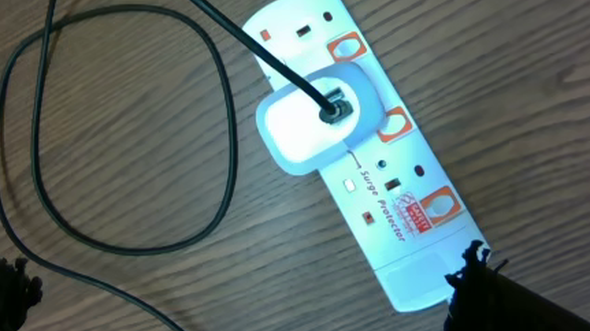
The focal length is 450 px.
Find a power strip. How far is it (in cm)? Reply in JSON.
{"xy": [412, 224], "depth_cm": 26.0}
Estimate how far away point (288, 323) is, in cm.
30.4
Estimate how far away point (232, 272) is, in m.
0.316
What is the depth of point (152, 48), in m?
0.339
